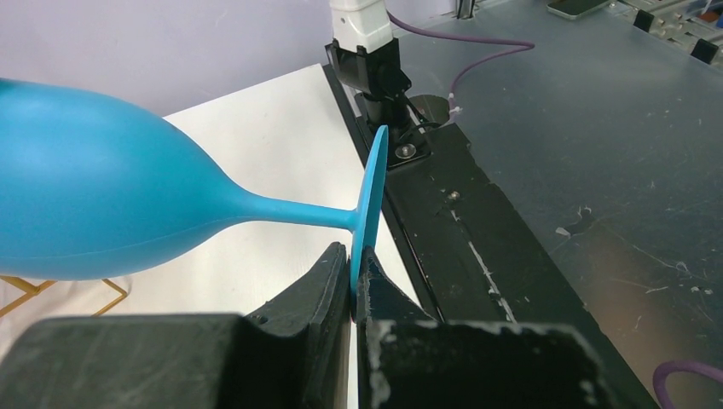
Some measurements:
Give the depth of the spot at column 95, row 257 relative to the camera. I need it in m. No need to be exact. Approx. 0.13 metres.
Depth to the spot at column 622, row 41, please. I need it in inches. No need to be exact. Approx. 24 inches.
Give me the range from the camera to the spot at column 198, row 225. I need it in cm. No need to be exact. Approx. 14 centimetres.
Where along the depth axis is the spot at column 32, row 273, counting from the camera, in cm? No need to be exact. Approx. 13 centimetres.
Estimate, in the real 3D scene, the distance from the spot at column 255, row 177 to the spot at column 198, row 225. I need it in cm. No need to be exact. Approx. 45 centimetres.
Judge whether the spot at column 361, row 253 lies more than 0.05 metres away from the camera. Yes.
